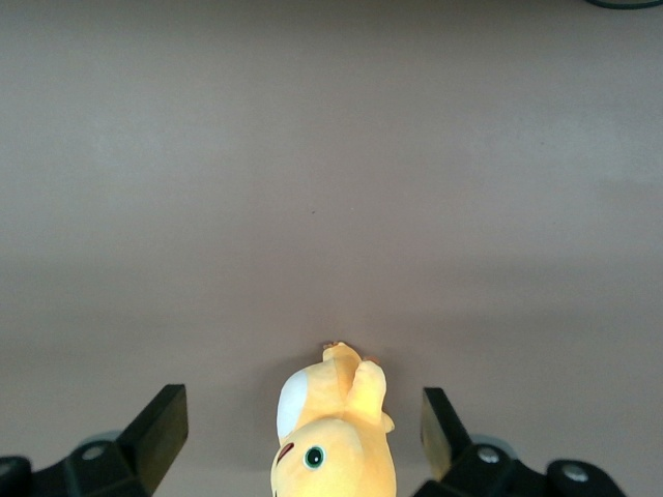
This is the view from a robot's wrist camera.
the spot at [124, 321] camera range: 21.8 inches
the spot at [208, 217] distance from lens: 21.1 inches
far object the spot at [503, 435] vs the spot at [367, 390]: The spot at [503, 435]
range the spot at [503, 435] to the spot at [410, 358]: 7.1 inches
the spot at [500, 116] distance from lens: 20.4 inches
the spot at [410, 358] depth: 21.7 inches
